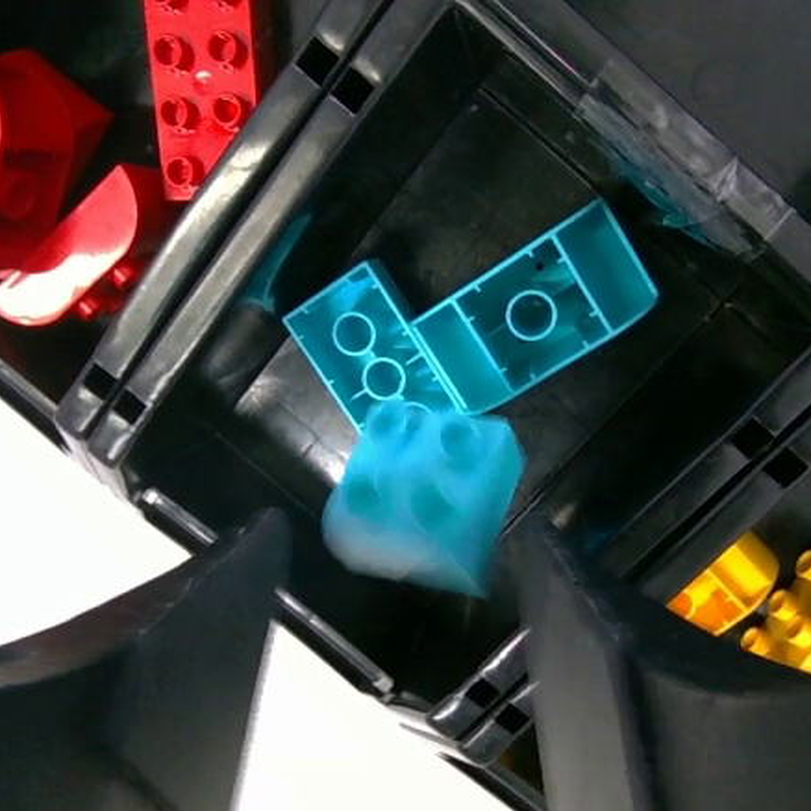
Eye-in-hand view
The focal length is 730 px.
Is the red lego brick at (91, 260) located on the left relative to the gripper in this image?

Yes.

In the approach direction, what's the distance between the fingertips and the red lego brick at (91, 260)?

About 0.095 m.

